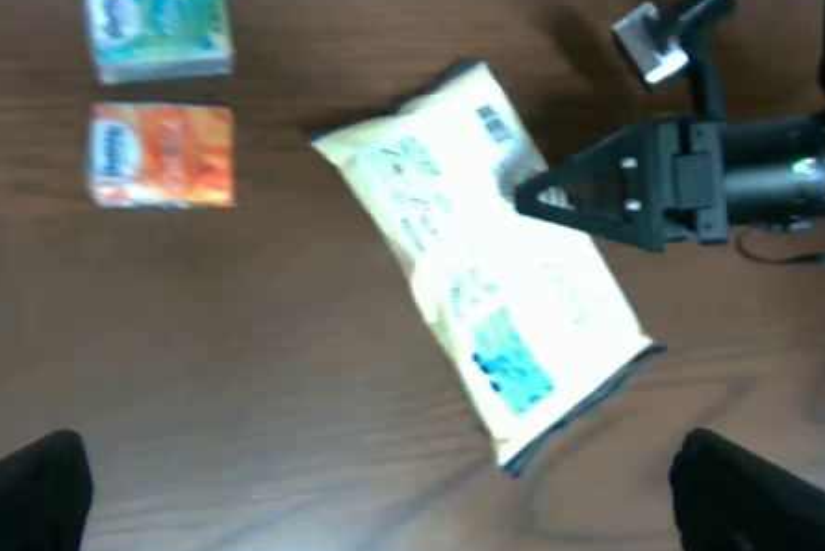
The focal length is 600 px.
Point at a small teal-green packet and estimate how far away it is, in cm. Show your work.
Position in the image: (158, 26)
Opposite edges: (89, 34), (228, 22)
Size in pixels = sqrt((228 - 89)^2 + (34 - 22)^2) = 140 px
Real size ≈ 7.5 cm
Depth = focal length * real size / size in pixels = 600 * 7.5 / 140 = 32.1 cm
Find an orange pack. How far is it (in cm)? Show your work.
Position in the image: (158, 160)
Opposite edges: (89, 155), (230, 155)
Size in pixels = 230 - 89 = 141 px
Real size ≈ 7.2 cm
Depth = focal length * real size / size in pixels = 600 * 7.2 / 141 = 30.6 cm
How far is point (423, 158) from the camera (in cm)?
34.3
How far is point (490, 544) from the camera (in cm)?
35.1
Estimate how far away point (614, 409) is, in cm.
38.6
